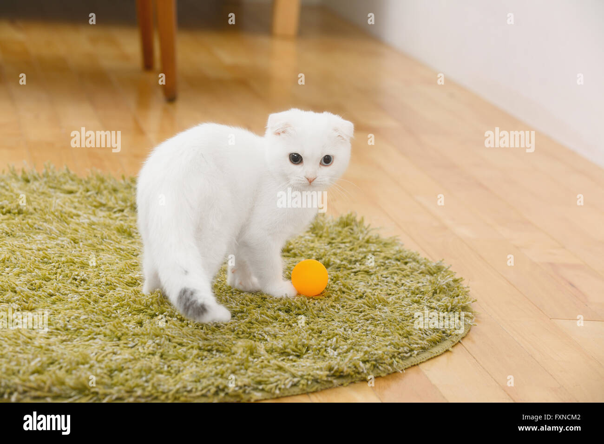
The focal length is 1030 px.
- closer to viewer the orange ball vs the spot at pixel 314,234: the orange ball
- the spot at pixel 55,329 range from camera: 39 inches
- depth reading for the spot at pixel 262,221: 42 inches
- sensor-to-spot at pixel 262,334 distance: 40 inches
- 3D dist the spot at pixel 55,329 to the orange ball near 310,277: 11 inches
